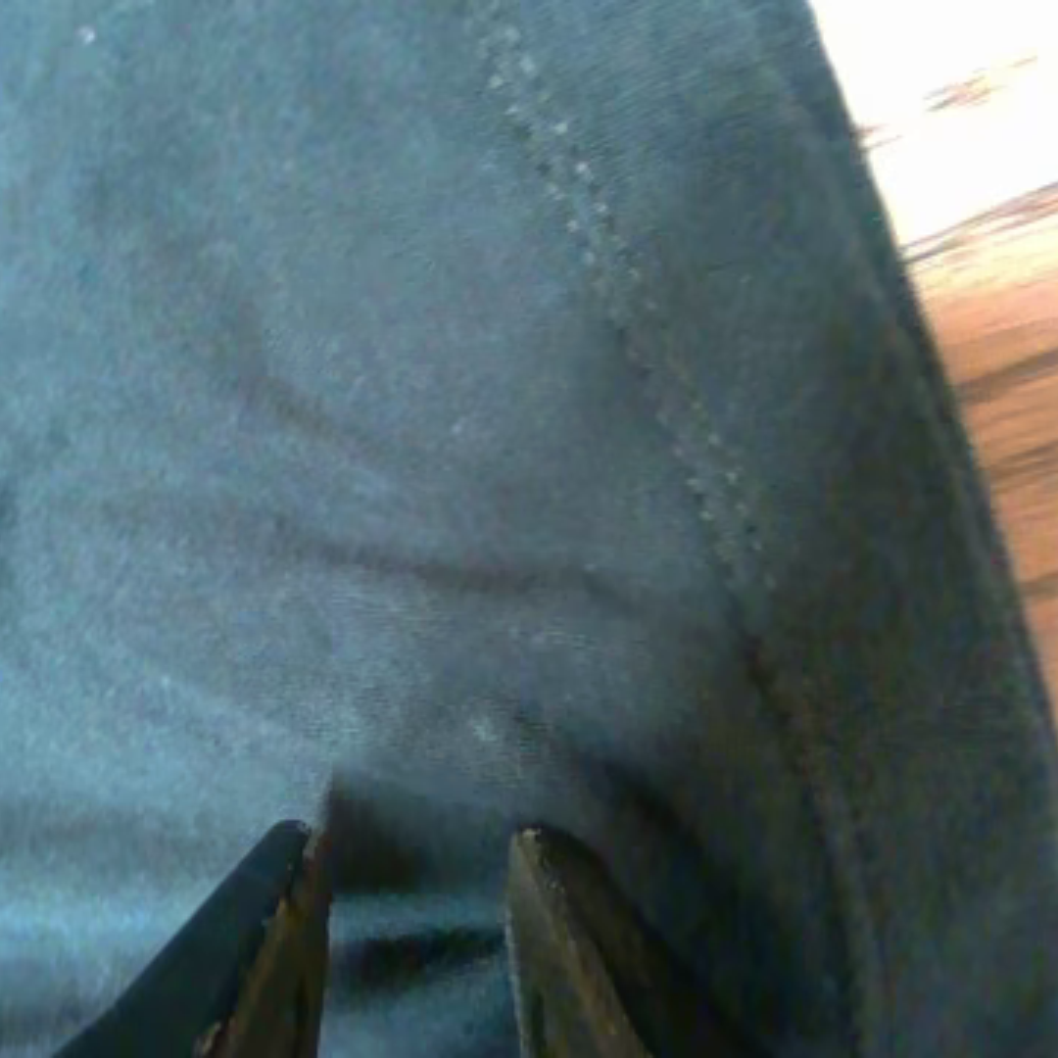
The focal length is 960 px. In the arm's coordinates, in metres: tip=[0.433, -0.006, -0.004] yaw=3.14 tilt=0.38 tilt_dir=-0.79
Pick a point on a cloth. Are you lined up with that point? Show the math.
Cloth: pixel (207, 407)
Going straight down, the gripper lands at: (416, 874)
Gap right in the picture: about -0.022 m
Gap up in the picture: about 0.046 m
Picture right, in the arm's axes = (cos(yaw), sin(yaw)) = (cos(3.14), sin(3.14)) = (-1.000, 0.002)
Picture up, in the arm's axes = (-sin(yaw), cos(yaw)) = (-0.002, -1.000)
Move = gap right * picture right + gap up * picture up = -0.022 * (-1.000, 0.002) + 0.046 * (-0.002, -1.000) = (0.022, -0.046) m
New position = tip + move = (0.433, -0.006) + (0.022, -0.046) = (0.455, -0.052) m
Length of the move = sqrt(0.022^2 + (-0.046)^2) = 0.051 m
Lined up (within 0.02 m)? 0.051 >= 0.02, so no
